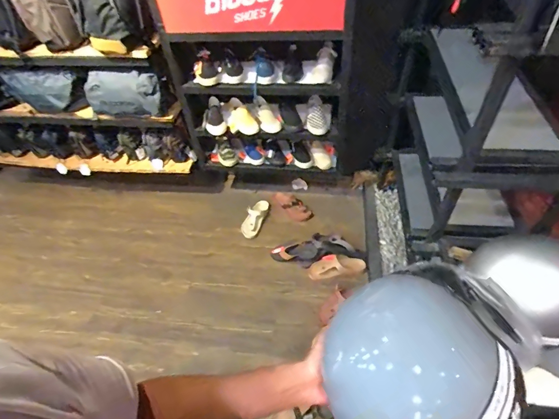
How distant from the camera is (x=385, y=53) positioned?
1529mm

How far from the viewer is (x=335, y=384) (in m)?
0.46

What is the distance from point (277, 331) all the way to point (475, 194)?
1057 millimetres

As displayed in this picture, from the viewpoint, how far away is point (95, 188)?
2.28 m

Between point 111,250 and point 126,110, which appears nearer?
point 126,110

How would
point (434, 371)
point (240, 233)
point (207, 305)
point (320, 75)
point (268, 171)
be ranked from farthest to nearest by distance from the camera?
point (268, 171)
point (240, 233)
point (207, 305)
point (320, 75)
point (434, 371)

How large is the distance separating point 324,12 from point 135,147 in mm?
1195

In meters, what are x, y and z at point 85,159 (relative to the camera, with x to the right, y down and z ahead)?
(-1.135, -0.295, 2.029)

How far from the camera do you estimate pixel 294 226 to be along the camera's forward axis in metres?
1.93

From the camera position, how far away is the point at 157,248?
2.01 metres

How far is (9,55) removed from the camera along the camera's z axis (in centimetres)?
175.8

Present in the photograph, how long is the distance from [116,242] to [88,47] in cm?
103.3

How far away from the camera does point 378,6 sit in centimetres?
134.2

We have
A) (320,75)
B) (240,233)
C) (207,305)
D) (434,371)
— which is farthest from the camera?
(240,233)

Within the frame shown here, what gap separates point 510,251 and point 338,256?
3.425 ft

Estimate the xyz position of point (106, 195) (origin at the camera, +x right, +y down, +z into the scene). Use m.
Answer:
(-1.123, -0.094, 2.251)

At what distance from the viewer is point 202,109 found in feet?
5.68

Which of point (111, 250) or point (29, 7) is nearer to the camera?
point (29, 7)

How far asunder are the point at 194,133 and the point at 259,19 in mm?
700

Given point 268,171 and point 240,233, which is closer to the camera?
point 240,233

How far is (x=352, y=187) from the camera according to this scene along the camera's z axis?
6.884 feet

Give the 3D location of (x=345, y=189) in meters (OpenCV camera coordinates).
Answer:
(0.402, -0.124, 2.119)

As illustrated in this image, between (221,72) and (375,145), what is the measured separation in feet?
3.01
